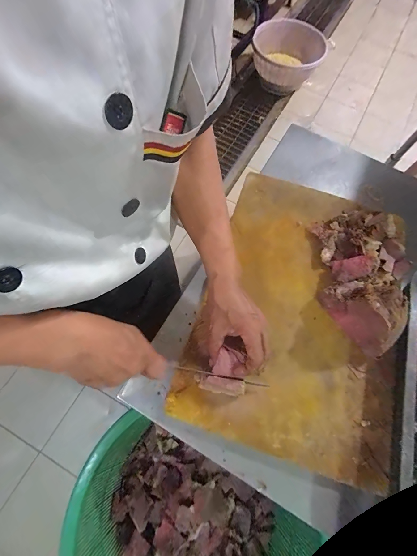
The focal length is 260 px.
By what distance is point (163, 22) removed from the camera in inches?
6.26

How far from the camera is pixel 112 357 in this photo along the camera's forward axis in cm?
28.2

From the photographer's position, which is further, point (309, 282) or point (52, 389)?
point (52, 389)

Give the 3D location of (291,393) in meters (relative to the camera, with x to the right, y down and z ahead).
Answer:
(0.124, 0.172, 0.387)

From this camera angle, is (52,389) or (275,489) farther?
(52,389)

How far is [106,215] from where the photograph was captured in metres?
0.225

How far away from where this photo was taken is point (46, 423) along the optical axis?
1091 millimetres

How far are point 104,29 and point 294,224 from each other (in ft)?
1.400

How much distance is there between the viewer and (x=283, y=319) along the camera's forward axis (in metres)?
0.433

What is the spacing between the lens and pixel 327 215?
1.652 feet

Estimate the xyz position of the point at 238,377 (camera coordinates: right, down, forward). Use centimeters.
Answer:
(4.1, 13.5, 35.1)

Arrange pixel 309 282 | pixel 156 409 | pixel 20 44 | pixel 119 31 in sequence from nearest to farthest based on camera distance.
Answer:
pixel 20 44, pixel 119 31, pixel 156 409, pixel 309 282

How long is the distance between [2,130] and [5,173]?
27 millimetres

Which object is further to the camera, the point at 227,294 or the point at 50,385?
the point at 50,385

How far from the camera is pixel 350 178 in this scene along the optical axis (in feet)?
1.837

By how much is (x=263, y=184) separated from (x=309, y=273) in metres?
0.206

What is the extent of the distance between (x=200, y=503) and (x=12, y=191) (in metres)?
0.652

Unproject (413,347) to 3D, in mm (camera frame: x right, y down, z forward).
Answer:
(293, 99, 371)

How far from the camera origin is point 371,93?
1.854 m

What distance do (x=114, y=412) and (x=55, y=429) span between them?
0.241 meters

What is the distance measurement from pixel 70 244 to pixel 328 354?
1.289 feet

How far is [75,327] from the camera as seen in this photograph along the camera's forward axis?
268 millimetres

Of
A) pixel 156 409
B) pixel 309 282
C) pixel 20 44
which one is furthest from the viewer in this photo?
pixel 309 282
